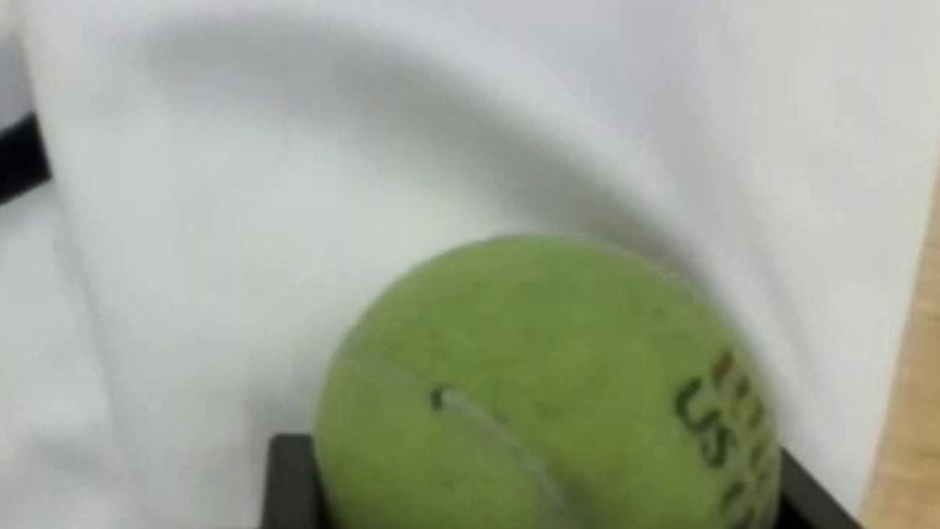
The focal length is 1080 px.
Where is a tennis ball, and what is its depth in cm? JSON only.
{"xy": [545, 463], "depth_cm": 11.9}
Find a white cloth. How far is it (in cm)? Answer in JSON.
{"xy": [249, 286], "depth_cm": 19.1}
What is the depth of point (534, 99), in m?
0.184
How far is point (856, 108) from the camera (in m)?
0.197
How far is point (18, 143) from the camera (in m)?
0.204
